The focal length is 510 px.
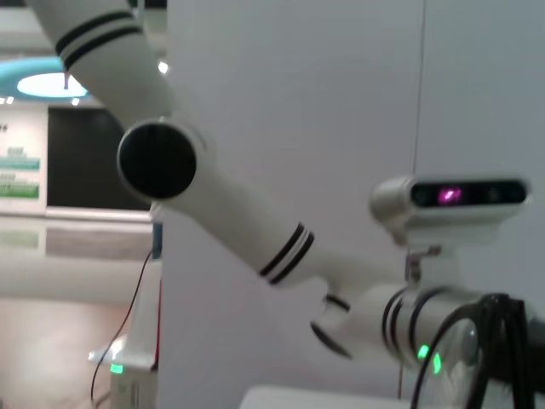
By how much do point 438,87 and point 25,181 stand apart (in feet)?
11.695

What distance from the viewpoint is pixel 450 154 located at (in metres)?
0.688

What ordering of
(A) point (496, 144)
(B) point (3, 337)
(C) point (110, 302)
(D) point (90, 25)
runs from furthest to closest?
1. (C) point (110, 302)
2. (B) point (3, 337)
3. (A) point (496, 144)
4. (D) point (90, 25)

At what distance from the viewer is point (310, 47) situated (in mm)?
704

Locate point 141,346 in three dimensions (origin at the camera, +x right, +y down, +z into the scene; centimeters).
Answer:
(-54.3, 55.8, 206.4)

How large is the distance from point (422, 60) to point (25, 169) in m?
3.545

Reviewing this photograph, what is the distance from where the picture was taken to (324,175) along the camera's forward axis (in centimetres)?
71.7

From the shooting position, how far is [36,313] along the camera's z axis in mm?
3126

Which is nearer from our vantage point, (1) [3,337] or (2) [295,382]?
(2) [295,382]

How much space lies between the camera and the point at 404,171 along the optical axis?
699 mm

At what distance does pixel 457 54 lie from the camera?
67.7 cm

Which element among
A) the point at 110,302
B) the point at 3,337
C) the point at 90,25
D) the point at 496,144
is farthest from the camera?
the point at 110,302

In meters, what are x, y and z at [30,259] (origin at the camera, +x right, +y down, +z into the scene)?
(-1.753, 0.377, 3.680)

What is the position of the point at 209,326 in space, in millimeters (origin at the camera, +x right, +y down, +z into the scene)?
(-102, 178, 763)

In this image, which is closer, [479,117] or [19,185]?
[479,117]

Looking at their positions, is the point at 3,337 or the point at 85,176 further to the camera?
the point at 85,176

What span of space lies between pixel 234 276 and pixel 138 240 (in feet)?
9.738

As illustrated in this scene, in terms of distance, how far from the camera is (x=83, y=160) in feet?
11.817

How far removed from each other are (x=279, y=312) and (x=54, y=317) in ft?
8.981

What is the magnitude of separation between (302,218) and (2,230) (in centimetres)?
359.5

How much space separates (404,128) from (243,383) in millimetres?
432

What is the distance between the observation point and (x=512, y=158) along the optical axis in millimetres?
677

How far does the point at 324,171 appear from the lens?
71.7 cm
